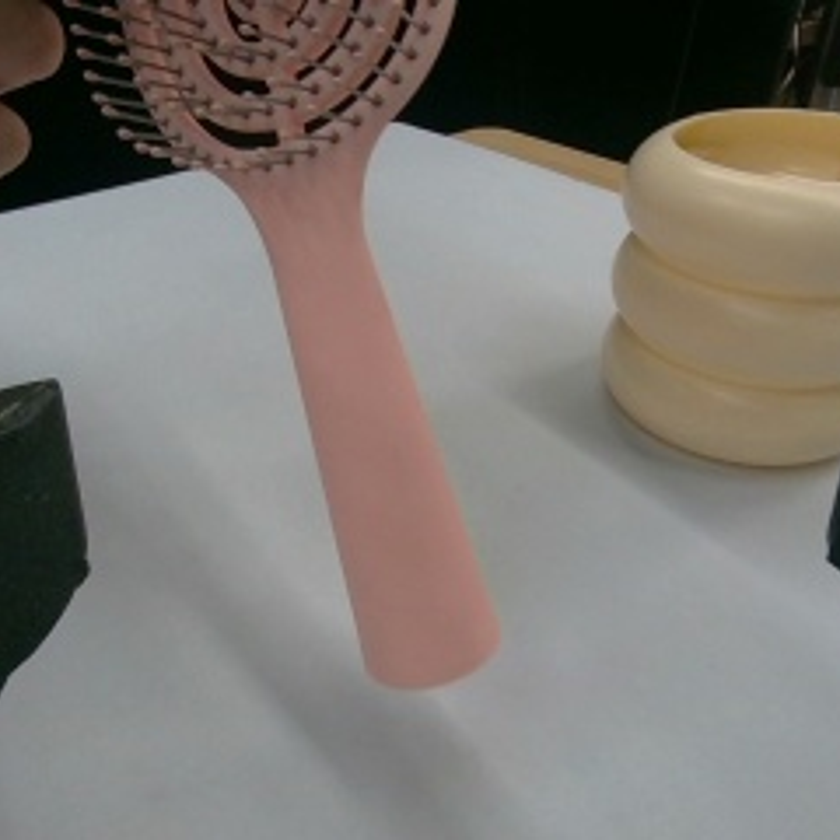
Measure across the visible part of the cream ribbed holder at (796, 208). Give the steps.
True span ≈ 12.9 cm
Edge pixels: (761, 462), (808, 112)
Span in the image = √((808 - 761)² + (462 - 112)²) = 353 px
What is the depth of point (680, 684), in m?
0.197
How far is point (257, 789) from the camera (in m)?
0.178
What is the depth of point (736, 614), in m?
0.215
